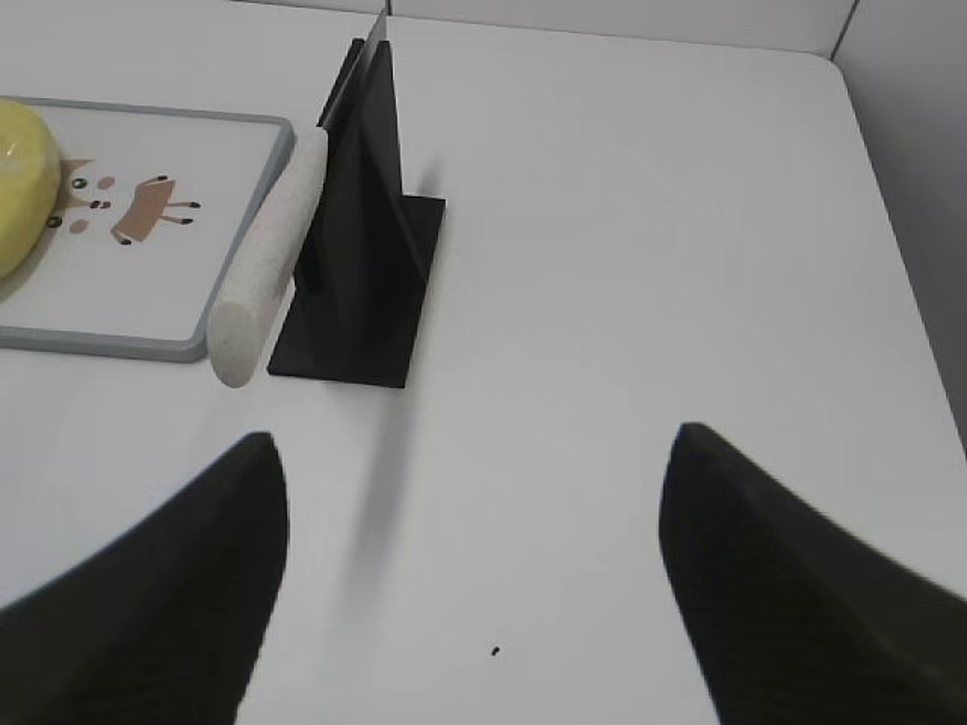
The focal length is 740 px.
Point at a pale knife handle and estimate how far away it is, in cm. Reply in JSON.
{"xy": [247, 305], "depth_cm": 25.6}
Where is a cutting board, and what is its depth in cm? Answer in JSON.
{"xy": [162, 185], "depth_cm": 50.0}
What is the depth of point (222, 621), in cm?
9.3
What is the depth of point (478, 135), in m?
0.556
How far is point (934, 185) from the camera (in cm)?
53.5
